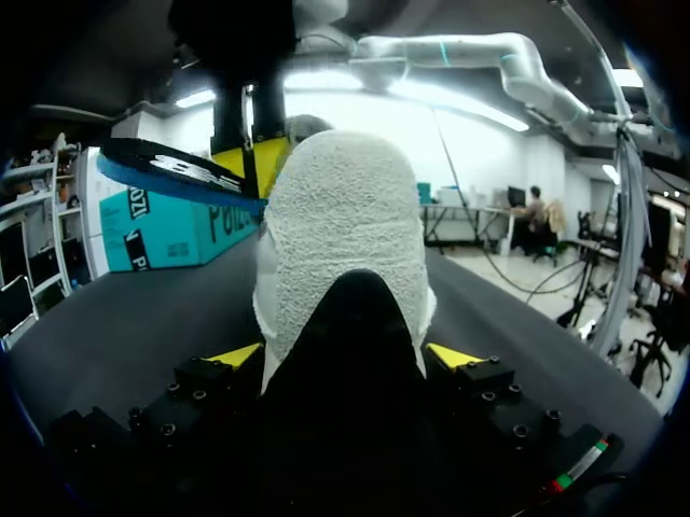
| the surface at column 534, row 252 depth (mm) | 2906 |
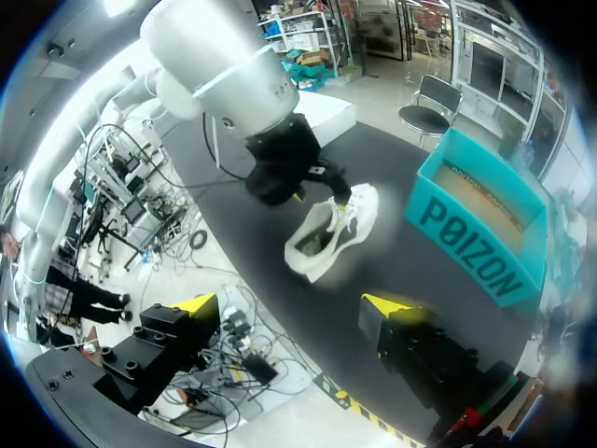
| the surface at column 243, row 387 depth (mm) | 772 |
